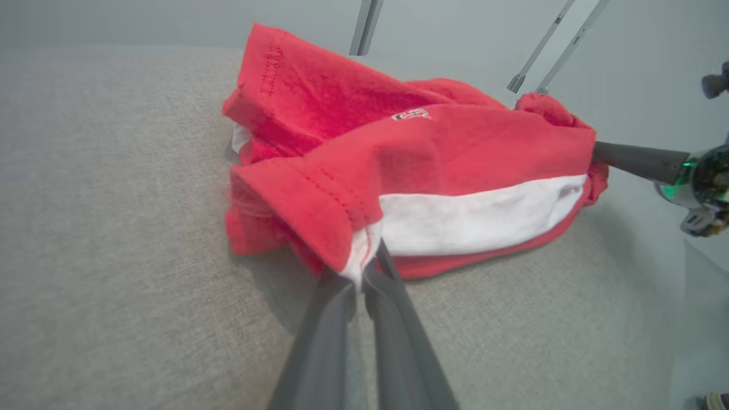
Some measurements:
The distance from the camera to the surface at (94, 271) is 10cm.
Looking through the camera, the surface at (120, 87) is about 19cm away.
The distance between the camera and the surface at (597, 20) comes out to 102cm.
